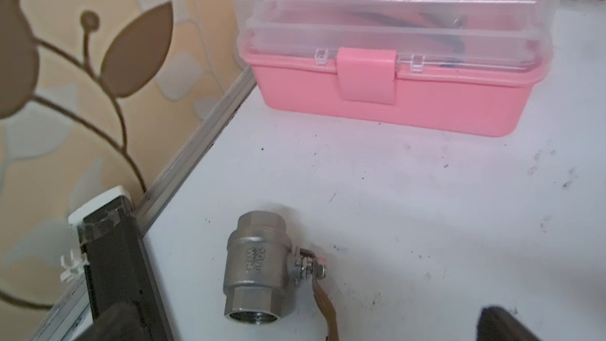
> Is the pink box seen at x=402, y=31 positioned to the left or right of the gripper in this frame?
right
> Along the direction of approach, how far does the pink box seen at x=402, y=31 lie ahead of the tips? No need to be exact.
roughly 8 inches
